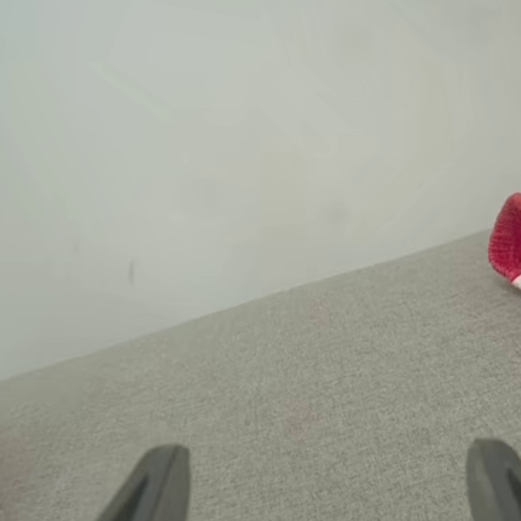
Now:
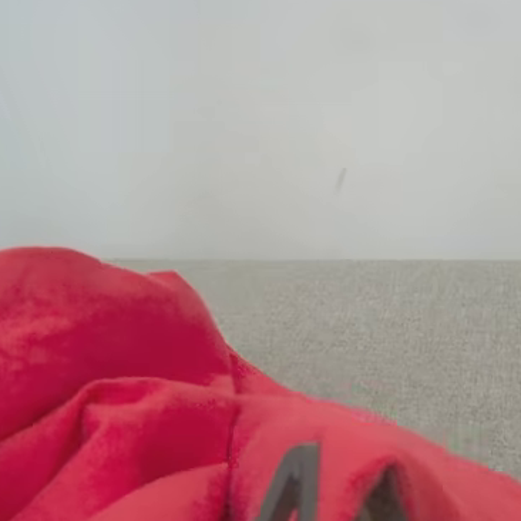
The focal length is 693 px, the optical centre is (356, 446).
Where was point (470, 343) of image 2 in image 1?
[243, 357]
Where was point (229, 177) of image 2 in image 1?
[33, 302]
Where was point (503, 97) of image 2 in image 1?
[241, 168]
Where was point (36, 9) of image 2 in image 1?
out of view
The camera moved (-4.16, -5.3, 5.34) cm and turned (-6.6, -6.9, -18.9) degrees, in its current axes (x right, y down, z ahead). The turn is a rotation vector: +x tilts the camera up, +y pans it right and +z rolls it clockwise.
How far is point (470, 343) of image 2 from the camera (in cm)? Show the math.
In image 1: (243, 357)
Lens distortion: small
Without the rotation = (243, 357) rotated by (6.6, 6.9, 18.9) degrees = (373, 258)
Parallax in x = 373 - 470 = -97 px
Pixels from centre = 373 - 356 = 17 px
Depth = (focal length * move right - pixels from centre * move ahead) / parallax = (693 * (-4.16) - 17 * 5.34) / (-97) = (-2882.88 - 90.78) / (-97) = -2973.66 / (-97) = 30.7 cm
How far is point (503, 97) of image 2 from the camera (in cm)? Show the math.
In image 1: (241, 168)
Lens distortion: small
Without the rotation = (241, 168) rotated by (6.6, 6.9, 18.9) degrees = (434, 63)
Parallax in x = 434 - 503 = -69 px
Pixels from centre = 434 - 356 = 78 px
Depth = (focal length * move right - pixels from centre * move ahead) / parallax = (693 * (-4.16) - 78 * 5.34) / (-69) = (-2882.88 - 416.52) / (-69) = -3299.4 / (-69) = 47.8 cm
